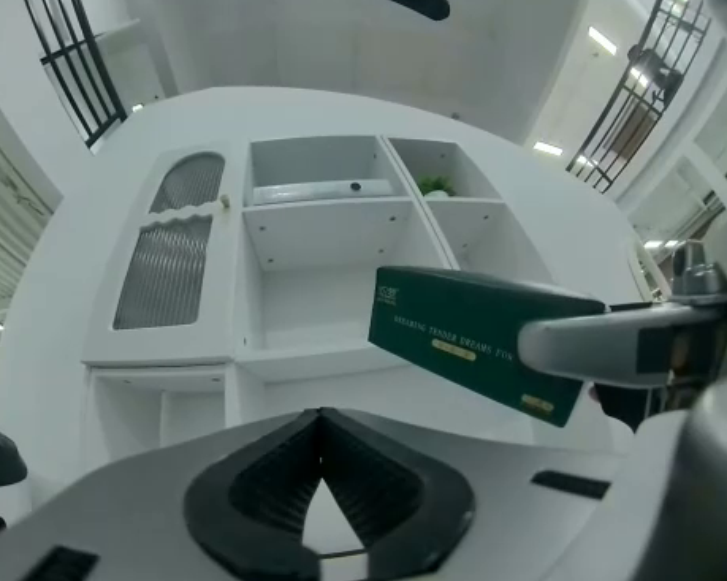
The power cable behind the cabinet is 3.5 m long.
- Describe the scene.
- A white cabinet with open shelves and a door with ribbed panels stands in a bright room. A gripper on the right holds a dark green box in front of the shelves, and another black gripper is at the bottom. A small green plant and a long white item sit on the upper shelves.
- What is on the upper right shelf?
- A small green plant
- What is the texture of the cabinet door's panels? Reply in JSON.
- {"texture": "vertical ribbed lines"}
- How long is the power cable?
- The power cable is 3.5 m long.
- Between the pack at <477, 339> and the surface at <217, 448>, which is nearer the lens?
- The surface at <217, 448>.
